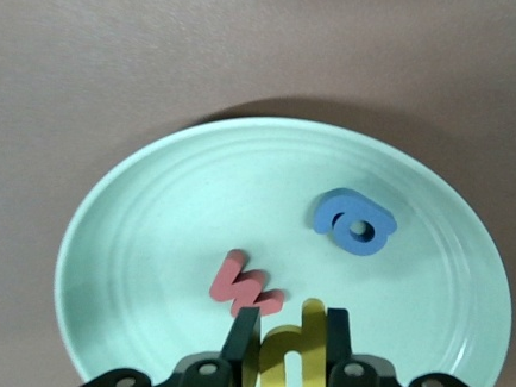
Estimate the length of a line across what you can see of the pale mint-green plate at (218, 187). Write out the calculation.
Real size ≈ 17.9 cm
Opposite edges: (62, 245), (499, 259)
Apparent size = √((499 − 62)² + (259 − 245)²) = 437 px
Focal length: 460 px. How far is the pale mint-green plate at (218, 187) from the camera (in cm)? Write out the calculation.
Depth = focal length × real size / apparent size = 460 × 17.9 / 437 = 18.8 cm
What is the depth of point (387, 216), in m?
0.193
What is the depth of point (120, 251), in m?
0.210
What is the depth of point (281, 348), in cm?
14.9
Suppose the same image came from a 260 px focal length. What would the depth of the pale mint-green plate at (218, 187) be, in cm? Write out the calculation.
Depth = focal length × real size / apparent size = 260 × 17.9 / 437 = 10.6 cm
